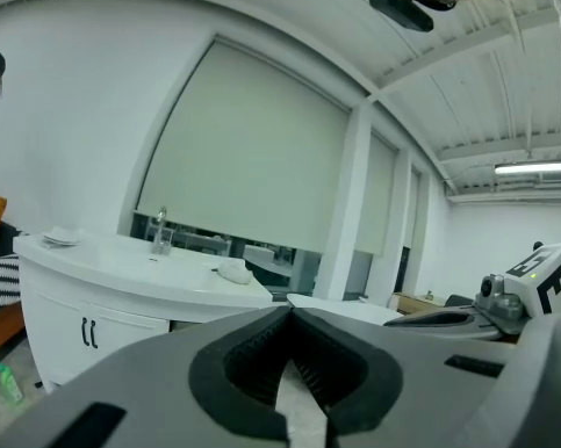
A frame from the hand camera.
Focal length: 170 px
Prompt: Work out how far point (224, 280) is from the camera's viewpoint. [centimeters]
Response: 80 cm, roughly.

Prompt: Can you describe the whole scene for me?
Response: This is a wide-angle view of a bright white room with tall windows covered by pale roller blinds. A white counter with a faucet and cabinet doors runs below the windows, and part of a white robot arm shows at the right. Dark gripper parts fill the bottom of the view, and the ceiling has exposed white beams.

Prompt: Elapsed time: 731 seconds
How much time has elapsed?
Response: The elapsed time is 731 seconds.

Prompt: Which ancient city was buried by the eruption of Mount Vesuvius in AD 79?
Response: Pompeii was buried by the eruption of Mount Vesuvius in AD 79.

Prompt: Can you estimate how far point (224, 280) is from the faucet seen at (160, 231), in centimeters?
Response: roughly 44 cm

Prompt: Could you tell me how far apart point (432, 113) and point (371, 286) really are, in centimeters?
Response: Estimated: 243 cm.

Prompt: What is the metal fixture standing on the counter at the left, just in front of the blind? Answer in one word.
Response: Faucet

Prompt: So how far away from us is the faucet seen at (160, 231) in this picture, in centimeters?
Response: The camera is 84 cm from the faucet seen at (160, 231).

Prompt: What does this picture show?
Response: It shows a white room with a counter under large blinds, seen from a camera mounted on a gripper.

